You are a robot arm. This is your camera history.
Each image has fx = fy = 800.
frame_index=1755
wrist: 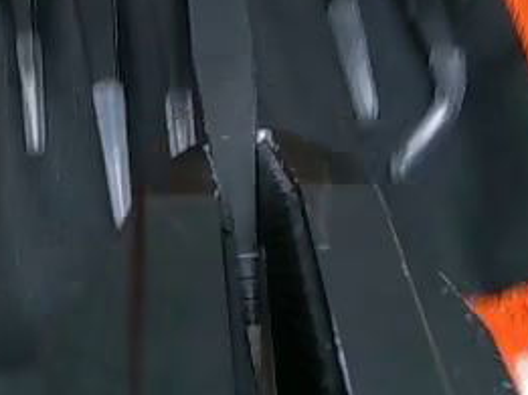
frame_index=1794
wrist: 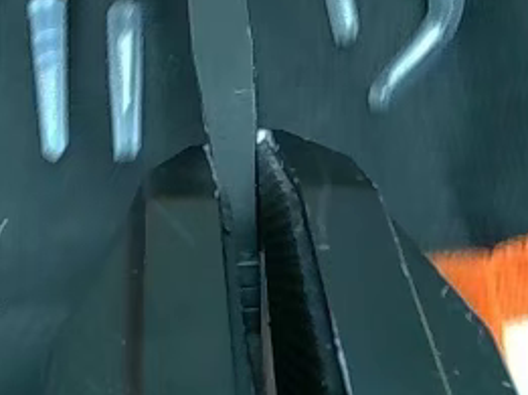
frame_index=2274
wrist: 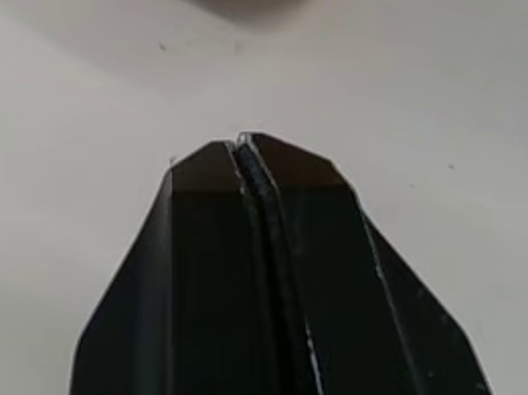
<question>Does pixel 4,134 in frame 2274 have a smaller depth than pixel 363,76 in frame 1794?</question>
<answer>no</answer>
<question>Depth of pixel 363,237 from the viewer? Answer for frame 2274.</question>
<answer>7.4 cm</answer>
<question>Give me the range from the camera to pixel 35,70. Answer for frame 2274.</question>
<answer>17.8 cm</answer>
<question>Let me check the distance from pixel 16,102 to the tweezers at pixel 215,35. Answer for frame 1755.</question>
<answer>5.8 cm</answer>
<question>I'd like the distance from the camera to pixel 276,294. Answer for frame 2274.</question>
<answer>6.9 cm</answer>
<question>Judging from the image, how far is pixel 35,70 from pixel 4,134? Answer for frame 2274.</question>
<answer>1.8 cm</answer>
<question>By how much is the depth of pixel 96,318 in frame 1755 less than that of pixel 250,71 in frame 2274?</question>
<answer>11.9 cm</answer>
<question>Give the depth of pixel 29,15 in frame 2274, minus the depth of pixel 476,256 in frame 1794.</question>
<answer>7.4 cm</answer>
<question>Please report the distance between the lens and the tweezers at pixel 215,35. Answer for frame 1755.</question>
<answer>10.9 cm</answer>
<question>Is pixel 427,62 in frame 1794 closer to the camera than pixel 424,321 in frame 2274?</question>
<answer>no</answer>
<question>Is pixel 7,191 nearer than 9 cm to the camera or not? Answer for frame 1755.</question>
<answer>no</answer>
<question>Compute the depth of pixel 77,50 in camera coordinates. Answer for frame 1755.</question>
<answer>15.2 cm</answer>
